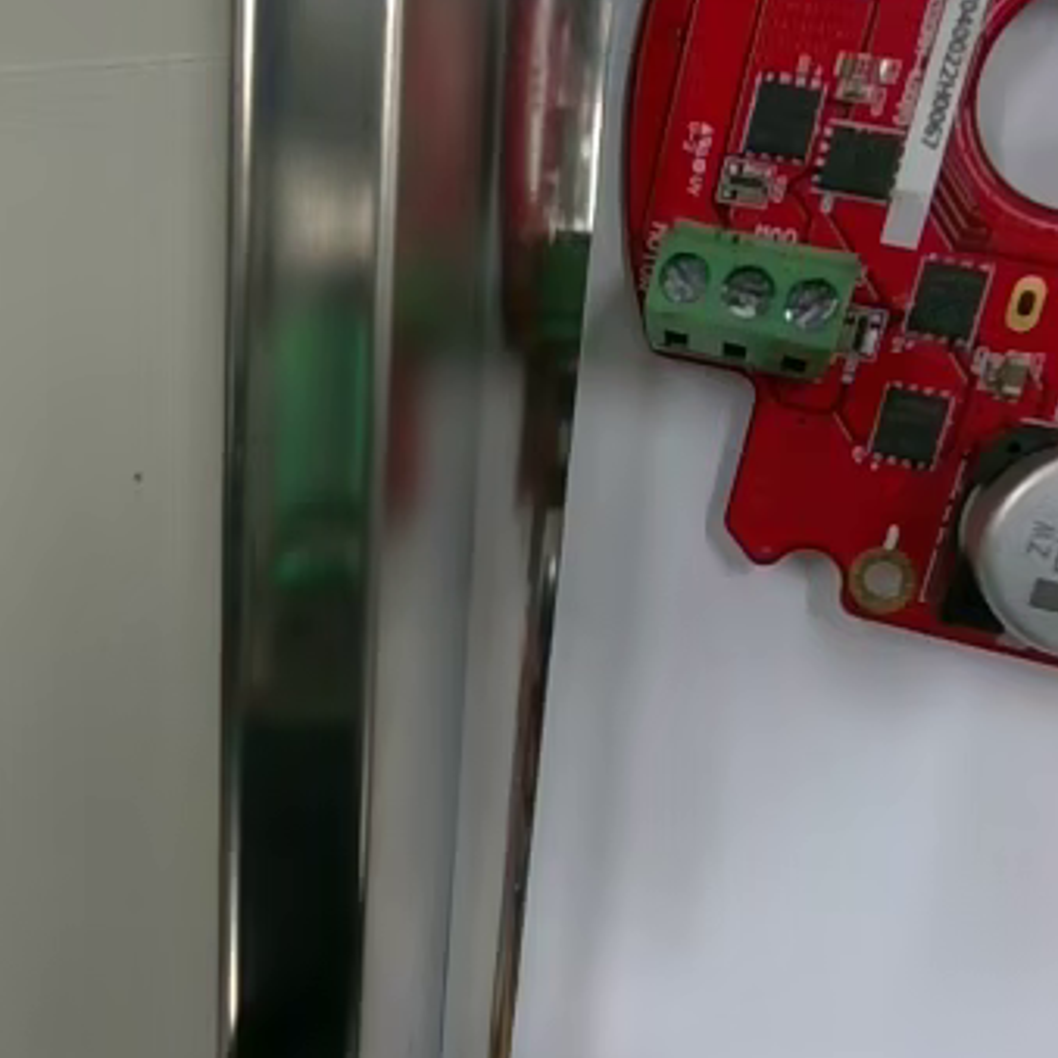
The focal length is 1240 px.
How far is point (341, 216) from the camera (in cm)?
8.2
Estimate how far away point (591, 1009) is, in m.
0.128
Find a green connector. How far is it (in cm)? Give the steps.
Position in the image: (713, 294)
Edge pixels: (649, 283), (843, 319)
Span in pixels = sqrt((843 - 649)^2 + (319 - 283)^2) = 197 px
Actual span ≈ 1.5 cm
Depth = focal length * actual span / span in pixels = 1240 * 1.5 / 197 = 9.4 cm
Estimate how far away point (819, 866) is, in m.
0.121
